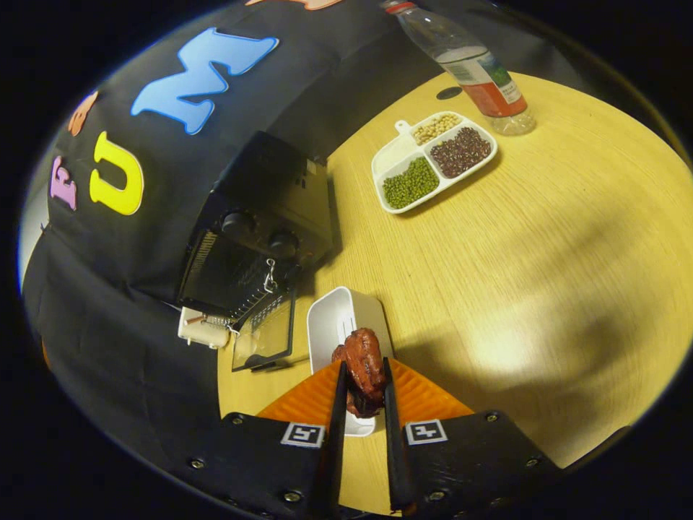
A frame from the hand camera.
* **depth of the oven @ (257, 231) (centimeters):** 26.4
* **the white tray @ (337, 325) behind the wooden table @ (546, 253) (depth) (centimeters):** 12.6
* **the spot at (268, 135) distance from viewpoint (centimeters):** 36.5
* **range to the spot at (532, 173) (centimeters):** 13.8
